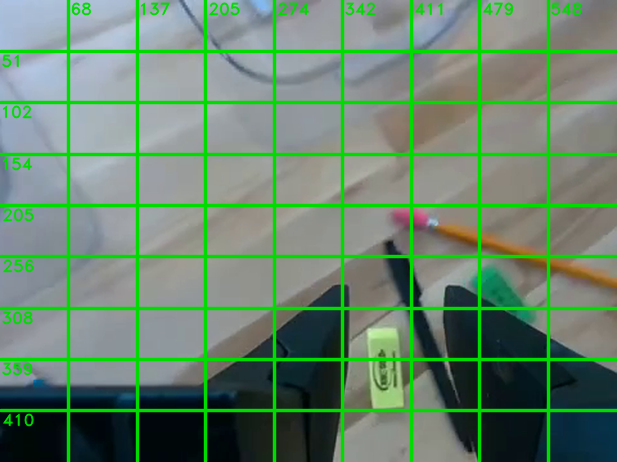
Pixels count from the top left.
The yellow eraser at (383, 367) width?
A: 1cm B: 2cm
B
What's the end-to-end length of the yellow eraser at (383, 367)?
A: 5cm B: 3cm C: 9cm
A
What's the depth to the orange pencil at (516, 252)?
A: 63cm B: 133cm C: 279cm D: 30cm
D
